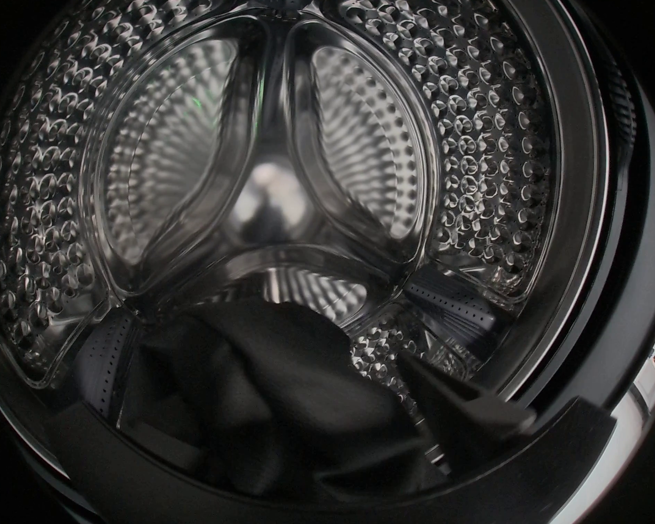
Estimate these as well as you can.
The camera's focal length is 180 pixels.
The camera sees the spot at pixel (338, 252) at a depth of 23.0 centimetres.
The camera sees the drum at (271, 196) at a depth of 17.3 centimetres.
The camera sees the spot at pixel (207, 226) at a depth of 16.1 centimetres.
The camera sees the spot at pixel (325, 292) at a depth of 26.8 centimetres.
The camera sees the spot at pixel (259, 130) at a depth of 13.8 centimetres.
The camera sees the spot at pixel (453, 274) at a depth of 23.6 centimetres.
